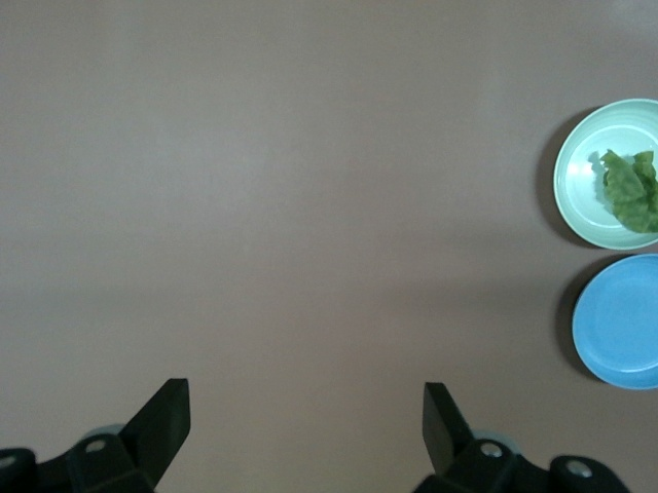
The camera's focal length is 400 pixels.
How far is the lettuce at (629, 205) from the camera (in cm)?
53.9
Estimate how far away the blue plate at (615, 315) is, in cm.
57.9
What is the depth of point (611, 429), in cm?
58.7
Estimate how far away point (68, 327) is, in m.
0.593
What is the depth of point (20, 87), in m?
0.553
